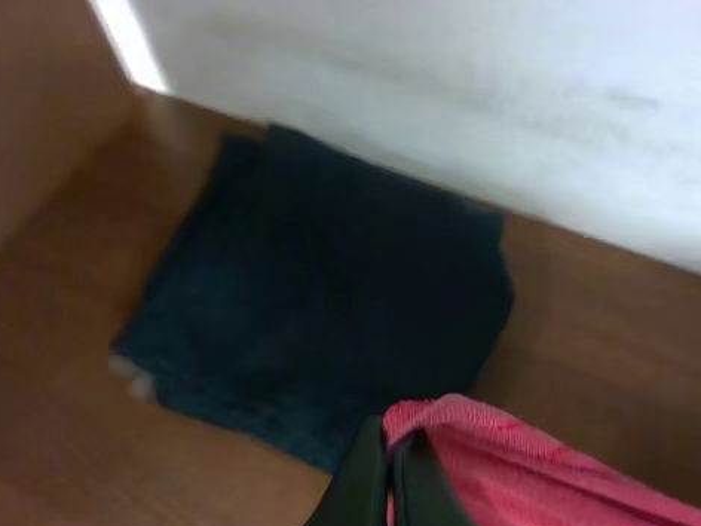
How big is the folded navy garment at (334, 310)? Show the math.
True span ≈ 28.2 cm
Edges: (171, 245), (479, 369)
Apparent span = √((479 - 171)² + (369 - 245)²) = 332 px
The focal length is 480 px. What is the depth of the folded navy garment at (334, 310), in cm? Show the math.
Distance = focal length · true span / apparent span = 480 · 28.2 / 332 = 40.8 cm
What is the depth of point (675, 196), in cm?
43.1
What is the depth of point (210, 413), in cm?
36.3
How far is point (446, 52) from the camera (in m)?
0.407
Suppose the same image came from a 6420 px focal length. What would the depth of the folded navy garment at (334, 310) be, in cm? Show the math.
Distance = focal length · true span / apparent span = 6420 · 28.2 / 332 = 545.3 cm
